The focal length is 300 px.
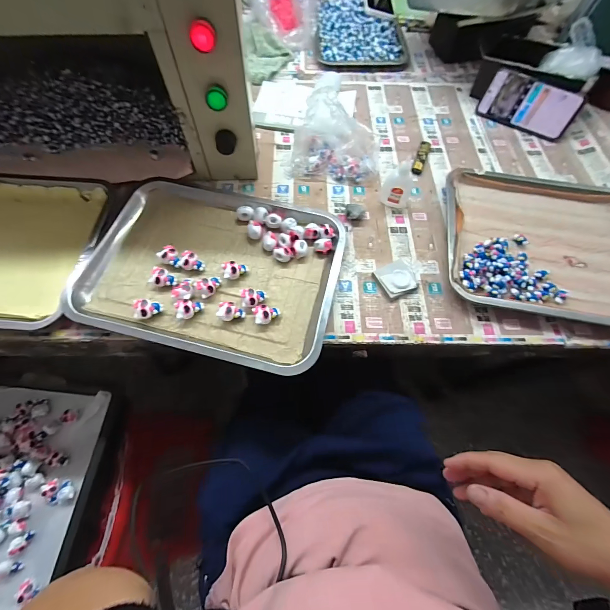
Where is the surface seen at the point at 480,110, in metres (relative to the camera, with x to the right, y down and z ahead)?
(0.343, -0.381, 0.595)

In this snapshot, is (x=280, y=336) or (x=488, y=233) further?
(x=488, y=233)

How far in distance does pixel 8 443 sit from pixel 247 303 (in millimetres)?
537

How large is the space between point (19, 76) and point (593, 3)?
1.00m

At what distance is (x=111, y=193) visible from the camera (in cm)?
47.6

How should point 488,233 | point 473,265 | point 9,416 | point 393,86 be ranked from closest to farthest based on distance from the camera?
1. point 473,265
2. point 488,233
3. point 9,416
4. point 393,86

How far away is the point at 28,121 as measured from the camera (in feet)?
1.69

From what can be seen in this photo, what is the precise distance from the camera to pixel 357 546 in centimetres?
30.2

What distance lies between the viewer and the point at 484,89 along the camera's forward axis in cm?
58.4

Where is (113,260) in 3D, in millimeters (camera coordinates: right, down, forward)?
(-278, -65, 435)

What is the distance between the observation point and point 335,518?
335 mm

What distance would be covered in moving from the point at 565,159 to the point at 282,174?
0.51 metres

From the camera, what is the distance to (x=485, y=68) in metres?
0.58

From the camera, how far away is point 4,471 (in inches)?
20.05

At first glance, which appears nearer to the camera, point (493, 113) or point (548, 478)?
point (548, 478)

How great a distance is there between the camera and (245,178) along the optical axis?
0.52 m

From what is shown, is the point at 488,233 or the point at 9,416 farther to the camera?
the point at 9,416

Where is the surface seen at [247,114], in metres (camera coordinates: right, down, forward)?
(-0.081, -0.269, 0.421)

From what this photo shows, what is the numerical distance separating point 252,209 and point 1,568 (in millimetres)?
678

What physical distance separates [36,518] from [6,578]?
0.08m

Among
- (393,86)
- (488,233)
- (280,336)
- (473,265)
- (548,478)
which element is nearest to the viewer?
(548,478)

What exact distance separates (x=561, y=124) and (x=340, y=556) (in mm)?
748

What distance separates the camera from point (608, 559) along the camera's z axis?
0.23 m
